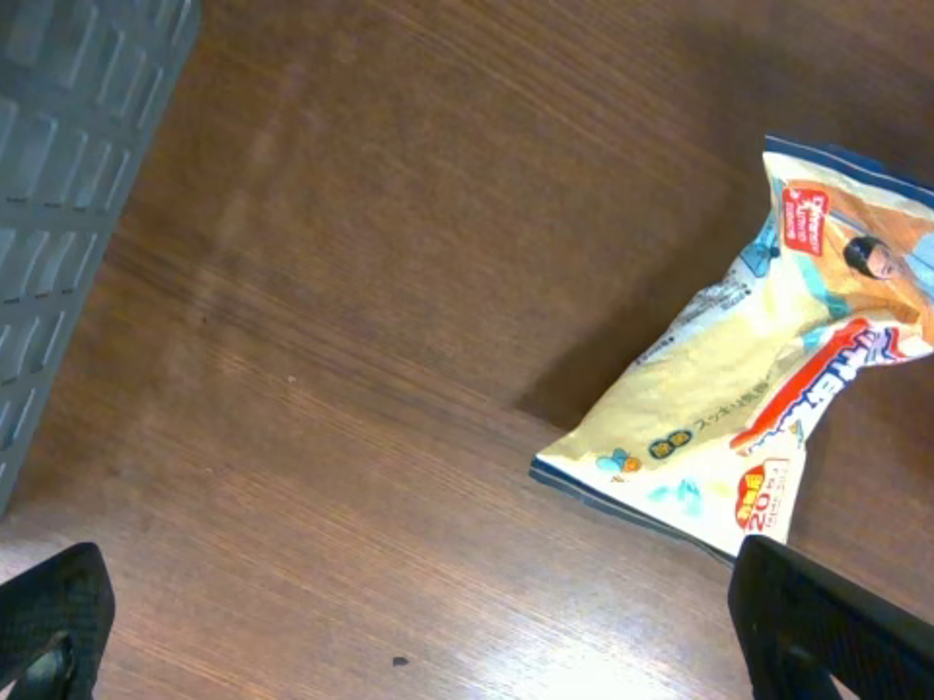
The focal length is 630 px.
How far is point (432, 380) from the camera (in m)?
0.318
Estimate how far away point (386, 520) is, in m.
0.327
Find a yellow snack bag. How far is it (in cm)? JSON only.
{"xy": [872, 273], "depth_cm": 23.4}
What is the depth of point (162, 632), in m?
0.331
